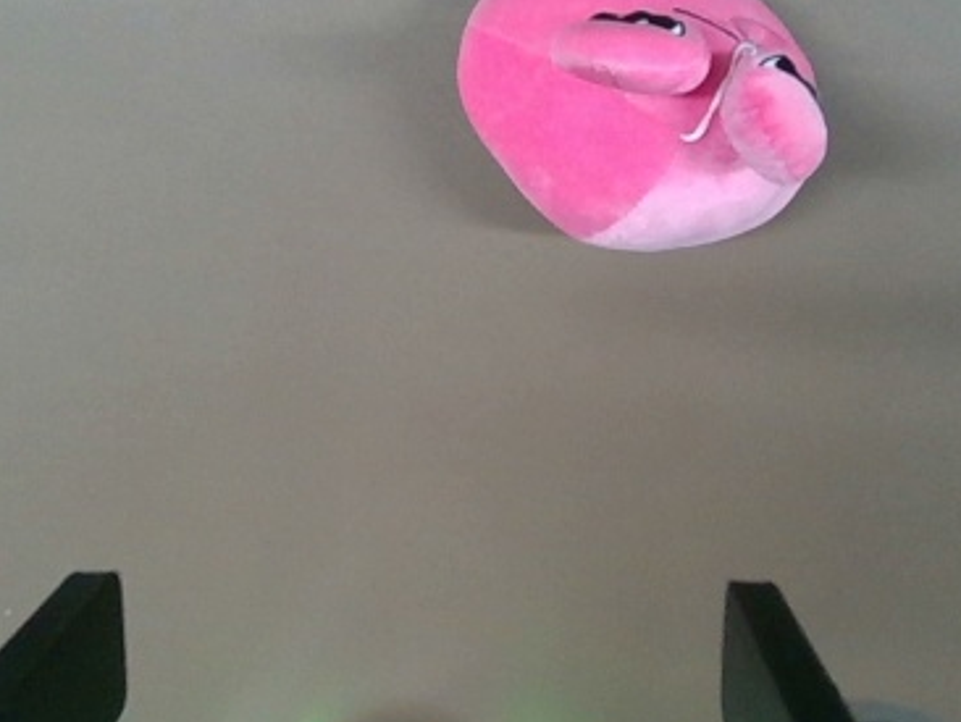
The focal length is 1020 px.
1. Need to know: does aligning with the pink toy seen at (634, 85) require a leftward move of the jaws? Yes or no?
No.
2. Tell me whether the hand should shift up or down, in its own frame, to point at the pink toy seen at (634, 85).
up
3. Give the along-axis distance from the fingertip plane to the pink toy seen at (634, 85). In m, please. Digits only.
0.242
